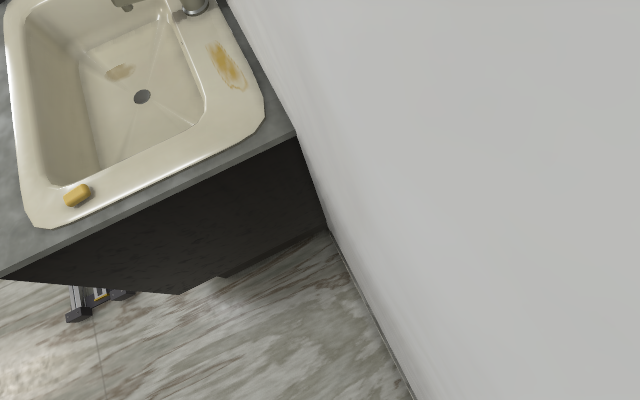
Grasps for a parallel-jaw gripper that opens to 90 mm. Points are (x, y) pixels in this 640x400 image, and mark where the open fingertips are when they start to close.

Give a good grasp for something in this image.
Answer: [[64, 218], [93, 176]]

